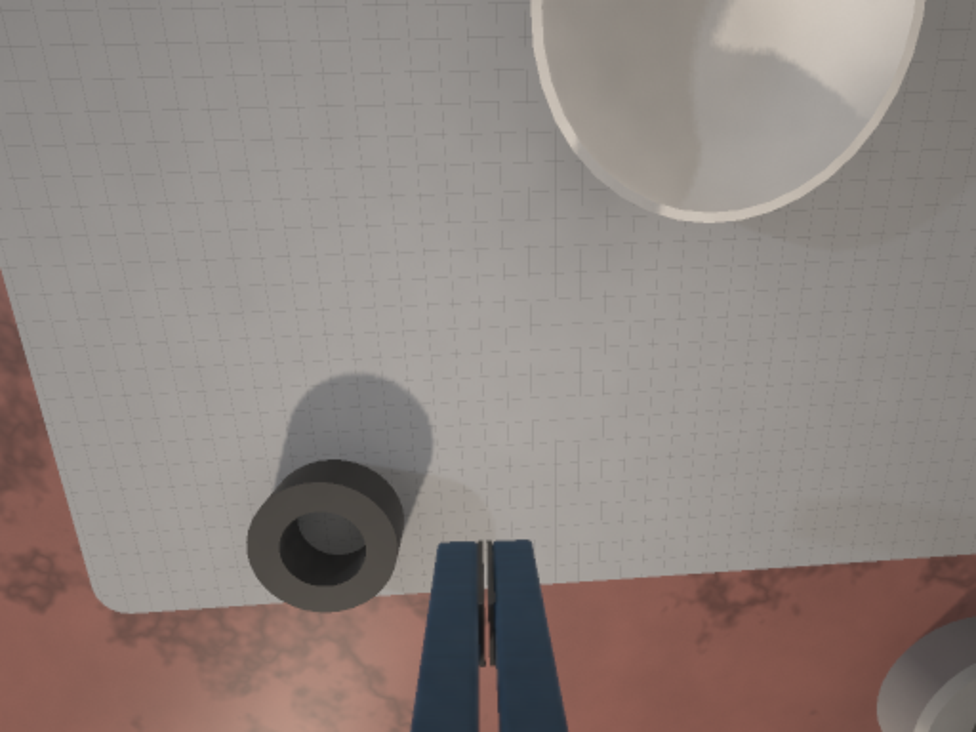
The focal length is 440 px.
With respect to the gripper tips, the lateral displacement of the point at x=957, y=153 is 18 cm right.
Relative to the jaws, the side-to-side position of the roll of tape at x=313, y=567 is 7 cm left.
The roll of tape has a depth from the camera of 18 cm.
